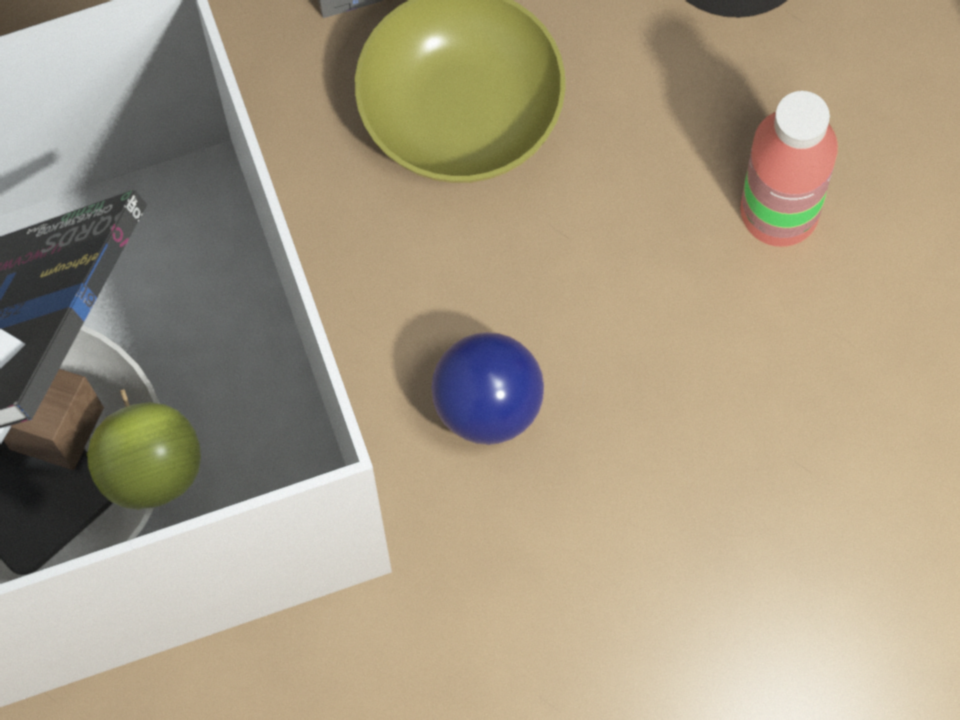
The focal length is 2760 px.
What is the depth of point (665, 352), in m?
1.672
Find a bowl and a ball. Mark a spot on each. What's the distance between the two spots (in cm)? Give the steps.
Bowl: at (460, 87), depth: about 172.6 cm
Ball: at (488, 388), depth: about 159.8 cm
Gap across the image: about 18.8 cm
Depth gap = 172.6 - 159.8 = 12.8 cm
Straight-line distance = sqrt(gap across the image^2 + depth gap^2) = sqrt(18.8^2 + 12.8^2) = 22.7 cm
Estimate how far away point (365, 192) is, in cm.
170.9
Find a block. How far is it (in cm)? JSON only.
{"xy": [59, 422], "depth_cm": 155.0}
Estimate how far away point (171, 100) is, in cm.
163.7
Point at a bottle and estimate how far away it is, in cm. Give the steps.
Location: (789, 171)
Edge pixels: (750, 158), (829, 178)
Size in pixels = sqrt((829 - 750)^2 + (178 - 158)^2) = 81 px
True size: about 4.8 cm
Depth = focal length * true size / size in pixels = 2760 * 4.8 / 81 = 163.6 cm
